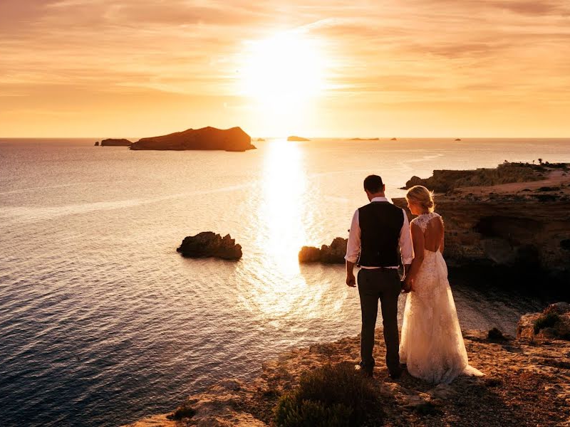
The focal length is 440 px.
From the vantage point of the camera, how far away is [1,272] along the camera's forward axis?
43.7m

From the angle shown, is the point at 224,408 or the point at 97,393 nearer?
the point at 224,408

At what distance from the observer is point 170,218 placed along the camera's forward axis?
3087 inches

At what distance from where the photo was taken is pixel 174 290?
40987mm

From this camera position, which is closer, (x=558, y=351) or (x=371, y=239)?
(x=371, y=239)

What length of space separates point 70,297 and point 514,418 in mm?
36461

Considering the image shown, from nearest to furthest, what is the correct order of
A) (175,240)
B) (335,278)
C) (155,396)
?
(155,396) → (335,278) → (175,240)

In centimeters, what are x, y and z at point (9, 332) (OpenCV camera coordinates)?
(-1903, 825, 2978)

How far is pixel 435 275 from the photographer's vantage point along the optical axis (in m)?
10.5

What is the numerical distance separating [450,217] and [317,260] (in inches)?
636

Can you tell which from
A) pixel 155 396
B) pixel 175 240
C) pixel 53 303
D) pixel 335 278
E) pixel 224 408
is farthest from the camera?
pixel 175 240

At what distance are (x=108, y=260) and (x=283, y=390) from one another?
42159 mm

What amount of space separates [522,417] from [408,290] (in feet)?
11.5

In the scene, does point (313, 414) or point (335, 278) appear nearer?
point (313, 414)

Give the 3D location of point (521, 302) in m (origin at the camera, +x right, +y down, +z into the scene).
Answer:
(20.54, 7.77, 38.29)

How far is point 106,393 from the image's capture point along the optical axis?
2207cm

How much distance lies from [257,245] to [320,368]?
50.3 m

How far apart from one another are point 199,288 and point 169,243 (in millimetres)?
20326

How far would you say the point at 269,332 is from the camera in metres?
31.2

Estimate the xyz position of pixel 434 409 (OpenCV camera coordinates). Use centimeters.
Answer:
(337, 442, 989)

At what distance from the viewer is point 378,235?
9675 mm

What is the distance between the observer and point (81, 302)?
36323 millimetres

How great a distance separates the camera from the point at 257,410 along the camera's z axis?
12470mm
